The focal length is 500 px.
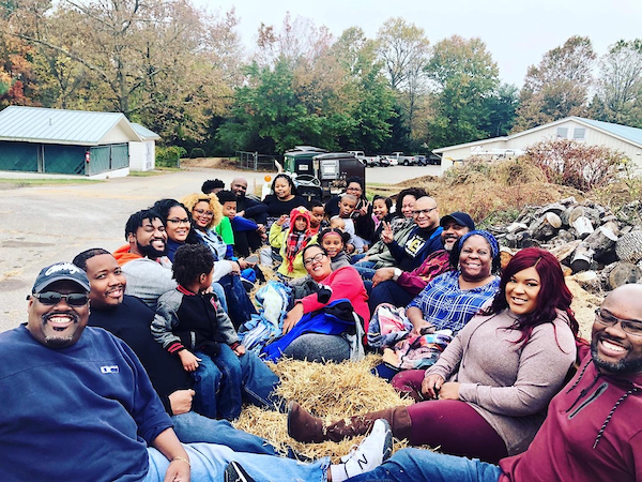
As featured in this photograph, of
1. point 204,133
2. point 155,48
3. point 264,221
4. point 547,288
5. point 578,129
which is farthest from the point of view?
point 204,133

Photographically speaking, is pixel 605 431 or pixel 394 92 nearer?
pixel 605 431

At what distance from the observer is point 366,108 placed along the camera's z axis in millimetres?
45188

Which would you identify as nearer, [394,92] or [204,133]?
[204,133]

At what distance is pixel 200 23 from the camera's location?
42188 mm

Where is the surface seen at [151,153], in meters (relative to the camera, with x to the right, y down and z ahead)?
(-11.55, -5.94, 33.78)

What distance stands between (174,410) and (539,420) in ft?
6.56

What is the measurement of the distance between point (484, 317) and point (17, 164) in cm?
2688

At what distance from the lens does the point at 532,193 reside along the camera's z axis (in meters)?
10.9

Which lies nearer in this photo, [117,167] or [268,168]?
[117,167]

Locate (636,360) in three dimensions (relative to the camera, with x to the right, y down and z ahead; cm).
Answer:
(123, 46, 193)

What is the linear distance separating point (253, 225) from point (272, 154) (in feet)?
111

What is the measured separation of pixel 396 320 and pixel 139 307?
2036 mm

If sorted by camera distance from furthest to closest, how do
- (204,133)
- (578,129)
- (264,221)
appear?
(204,133)
(578,129)
(264,221)

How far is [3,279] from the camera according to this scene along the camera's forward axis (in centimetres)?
739

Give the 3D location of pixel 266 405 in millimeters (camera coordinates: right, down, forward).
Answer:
(-372, 1131, 3416)

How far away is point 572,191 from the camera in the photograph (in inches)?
461

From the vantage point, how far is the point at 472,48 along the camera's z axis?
2211 inches

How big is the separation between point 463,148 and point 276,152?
1533cm

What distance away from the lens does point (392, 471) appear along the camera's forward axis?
2375 mm

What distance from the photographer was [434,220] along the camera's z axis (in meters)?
5.01

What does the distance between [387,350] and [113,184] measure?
21657 millimetres

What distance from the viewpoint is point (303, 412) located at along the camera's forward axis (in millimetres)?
2836
